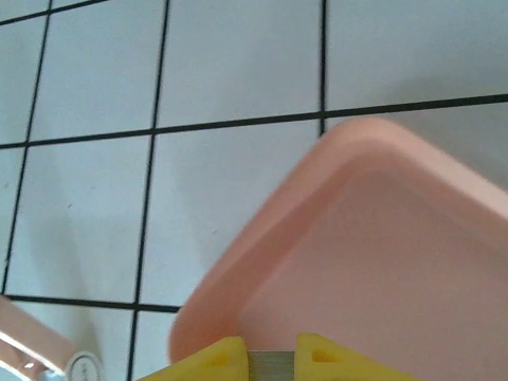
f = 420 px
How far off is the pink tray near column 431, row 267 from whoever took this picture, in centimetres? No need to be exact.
18
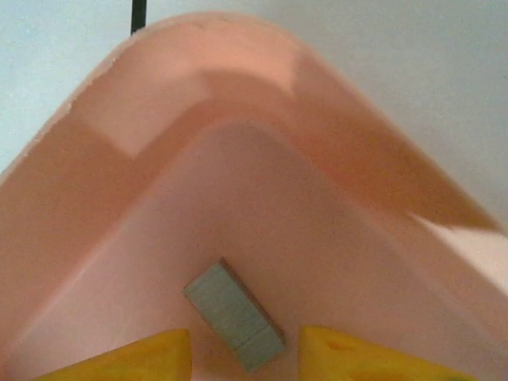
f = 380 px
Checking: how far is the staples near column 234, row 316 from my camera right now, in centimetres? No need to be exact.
9
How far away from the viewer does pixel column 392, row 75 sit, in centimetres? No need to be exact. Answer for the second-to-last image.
20
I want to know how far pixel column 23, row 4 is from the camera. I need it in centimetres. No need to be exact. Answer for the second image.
10
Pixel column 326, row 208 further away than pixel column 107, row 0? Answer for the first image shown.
no
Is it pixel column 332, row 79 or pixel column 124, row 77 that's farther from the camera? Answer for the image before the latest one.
pixel column 124, row 77
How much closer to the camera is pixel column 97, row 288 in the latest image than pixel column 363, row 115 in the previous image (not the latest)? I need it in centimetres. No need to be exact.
10
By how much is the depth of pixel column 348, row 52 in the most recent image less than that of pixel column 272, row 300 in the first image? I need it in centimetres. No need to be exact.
10
